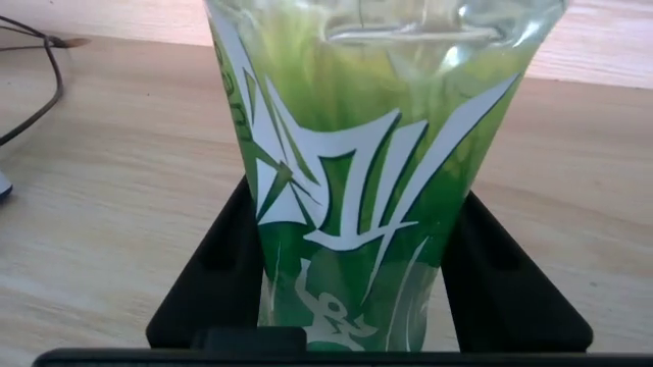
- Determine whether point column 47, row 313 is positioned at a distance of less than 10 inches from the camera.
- yes
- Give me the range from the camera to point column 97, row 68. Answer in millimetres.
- Its depth is about 428 millimetres.
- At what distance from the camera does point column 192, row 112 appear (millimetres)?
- It's about 335 millimetres away.
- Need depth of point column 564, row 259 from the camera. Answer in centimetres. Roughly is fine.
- About 20 centimetres from the camera.
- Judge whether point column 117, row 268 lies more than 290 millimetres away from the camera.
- no
